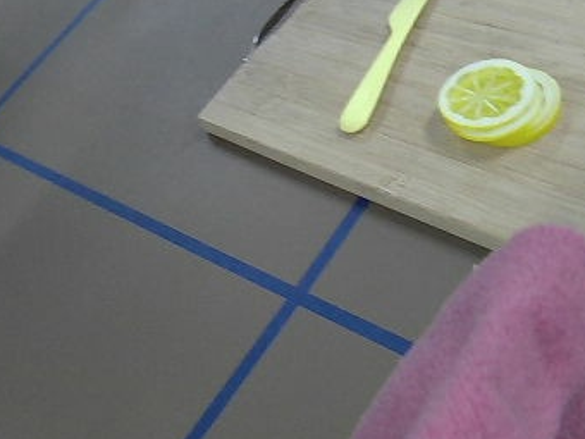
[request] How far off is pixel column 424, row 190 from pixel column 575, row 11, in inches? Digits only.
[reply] 6.7
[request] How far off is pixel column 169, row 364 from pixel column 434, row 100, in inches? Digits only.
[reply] 9.8
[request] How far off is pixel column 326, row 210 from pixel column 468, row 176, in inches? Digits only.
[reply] 3.9
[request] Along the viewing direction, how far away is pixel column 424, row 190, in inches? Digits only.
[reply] 19.8
